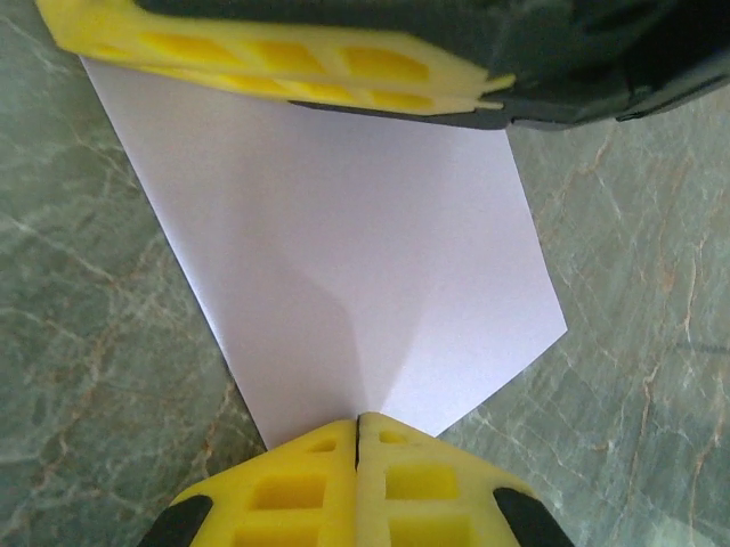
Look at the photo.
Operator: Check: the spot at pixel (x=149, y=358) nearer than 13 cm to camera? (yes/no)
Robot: Yes
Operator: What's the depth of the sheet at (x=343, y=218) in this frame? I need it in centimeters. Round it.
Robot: Depth: 10 cm.
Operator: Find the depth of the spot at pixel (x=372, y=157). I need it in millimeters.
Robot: The depth is 100 mm.
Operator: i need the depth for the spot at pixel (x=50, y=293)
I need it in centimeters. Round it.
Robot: About 7 cm.
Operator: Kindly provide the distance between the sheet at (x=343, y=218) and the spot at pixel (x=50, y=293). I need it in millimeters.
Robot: About 54 mm.
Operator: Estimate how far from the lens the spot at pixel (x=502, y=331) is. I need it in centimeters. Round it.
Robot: Depth: 12 cm.
